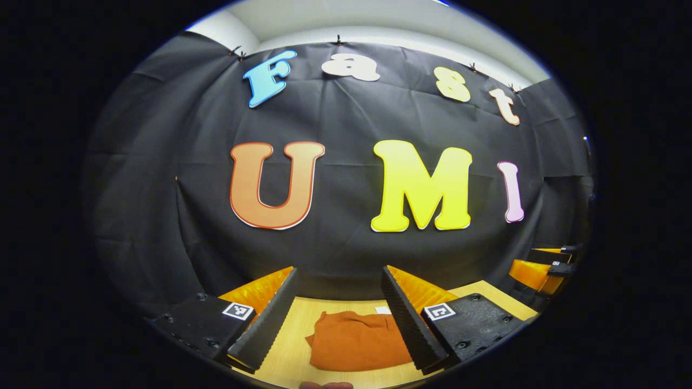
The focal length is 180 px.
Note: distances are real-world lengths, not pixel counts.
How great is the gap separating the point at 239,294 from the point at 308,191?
0.398 metres

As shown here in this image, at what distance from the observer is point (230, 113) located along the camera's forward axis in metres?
0.478

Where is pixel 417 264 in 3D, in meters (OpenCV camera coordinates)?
(0.219, 0.229, 0.452)

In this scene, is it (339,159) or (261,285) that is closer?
(261,285)

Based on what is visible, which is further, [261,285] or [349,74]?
[349,74]

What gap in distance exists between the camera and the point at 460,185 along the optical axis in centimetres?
44.6

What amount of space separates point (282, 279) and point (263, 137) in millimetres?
512

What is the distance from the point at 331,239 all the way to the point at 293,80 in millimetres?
643

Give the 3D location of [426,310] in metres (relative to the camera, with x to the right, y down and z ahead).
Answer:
(0.040, 0.063, 0.060)

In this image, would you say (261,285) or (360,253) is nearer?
(261,285)

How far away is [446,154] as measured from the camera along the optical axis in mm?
453

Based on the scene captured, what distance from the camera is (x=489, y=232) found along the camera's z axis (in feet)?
1.446

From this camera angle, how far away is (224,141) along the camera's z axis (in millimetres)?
470

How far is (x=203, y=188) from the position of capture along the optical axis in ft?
1.469

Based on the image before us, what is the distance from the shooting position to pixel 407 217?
0.453 metres

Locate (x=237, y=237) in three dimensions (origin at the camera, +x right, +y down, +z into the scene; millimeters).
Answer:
(-339, 145, 457)

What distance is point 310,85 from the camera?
1.586 feet

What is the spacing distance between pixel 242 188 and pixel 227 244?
0.227 meters

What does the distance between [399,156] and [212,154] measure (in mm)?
621

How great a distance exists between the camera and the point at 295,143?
479 mm

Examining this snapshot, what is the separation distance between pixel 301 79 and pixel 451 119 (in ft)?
1.865
